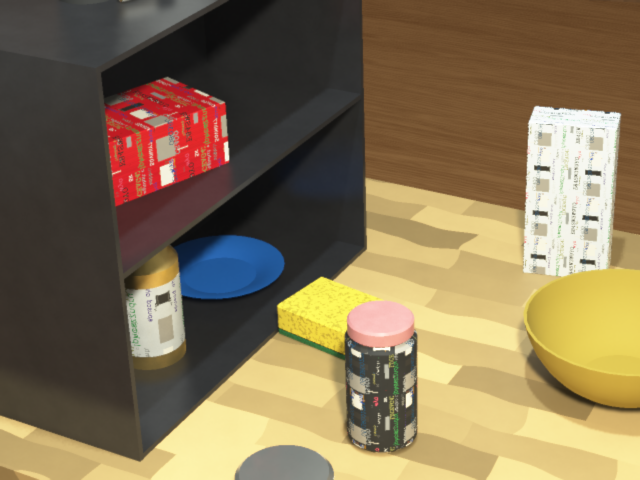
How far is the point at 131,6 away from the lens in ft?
4.12

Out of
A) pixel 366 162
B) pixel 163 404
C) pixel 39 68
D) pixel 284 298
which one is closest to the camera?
pixel 39 68

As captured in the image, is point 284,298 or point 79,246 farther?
point 284,298

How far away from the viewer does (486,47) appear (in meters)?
3.99

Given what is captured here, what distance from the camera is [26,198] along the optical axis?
1.23m

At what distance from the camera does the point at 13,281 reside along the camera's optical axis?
1.28 metres

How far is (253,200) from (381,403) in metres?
0.48

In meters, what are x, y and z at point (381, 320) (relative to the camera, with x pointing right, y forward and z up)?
(0.054, 1.263, -0.070)

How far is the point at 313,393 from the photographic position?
1394mm

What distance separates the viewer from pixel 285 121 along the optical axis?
149.2 cm

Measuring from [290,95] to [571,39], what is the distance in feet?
8.55

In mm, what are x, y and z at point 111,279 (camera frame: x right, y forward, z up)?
(-176, 1222, -33)

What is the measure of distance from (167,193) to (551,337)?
0.40 meters

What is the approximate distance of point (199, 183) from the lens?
1370 millimetres

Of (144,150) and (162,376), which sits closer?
(144,150)

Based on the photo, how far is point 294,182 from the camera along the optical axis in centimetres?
164.8

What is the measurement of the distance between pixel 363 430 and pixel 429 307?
0.27 meters

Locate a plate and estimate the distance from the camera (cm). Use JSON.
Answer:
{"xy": [226, 266], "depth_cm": 160.1}
